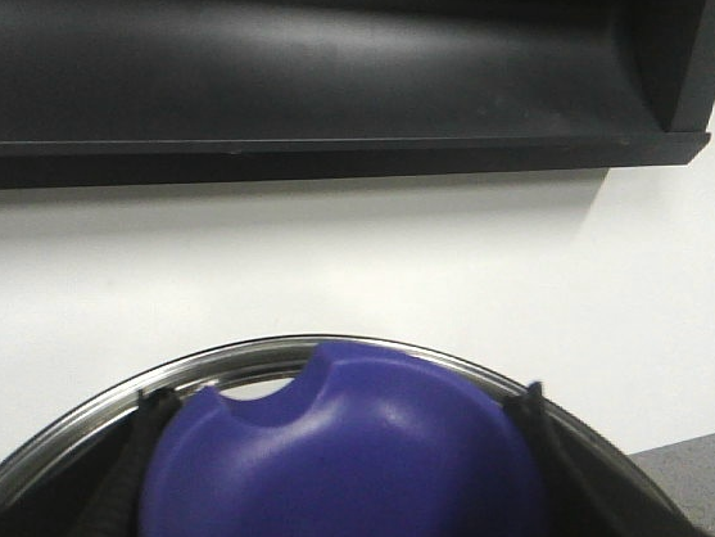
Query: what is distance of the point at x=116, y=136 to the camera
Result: Approximately 0.288 m.
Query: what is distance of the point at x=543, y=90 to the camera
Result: Approximately 0.398 m.
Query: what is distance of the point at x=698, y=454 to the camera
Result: Approximately 0.637 m.
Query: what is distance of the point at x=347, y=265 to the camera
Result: Approximately 0.434 m.
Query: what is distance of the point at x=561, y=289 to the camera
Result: Approximately 0.519 m.
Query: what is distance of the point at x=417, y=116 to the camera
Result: Approximately 0.358 m.
